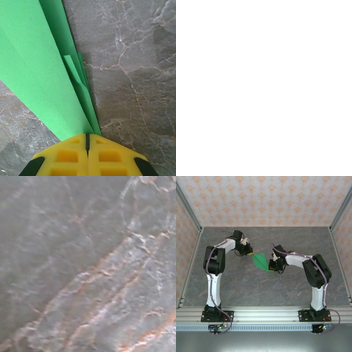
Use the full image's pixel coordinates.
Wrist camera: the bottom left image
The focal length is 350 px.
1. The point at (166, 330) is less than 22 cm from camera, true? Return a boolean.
true
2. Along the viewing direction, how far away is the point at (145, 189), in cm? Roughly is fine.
9
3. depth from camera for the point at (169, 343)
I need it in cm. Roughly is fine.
11
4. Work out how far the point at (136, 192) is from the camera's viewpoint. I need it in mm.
92
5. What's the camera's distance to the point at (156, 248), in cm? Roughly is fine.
10
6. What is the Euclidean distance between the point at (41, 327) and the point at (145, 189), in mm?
44
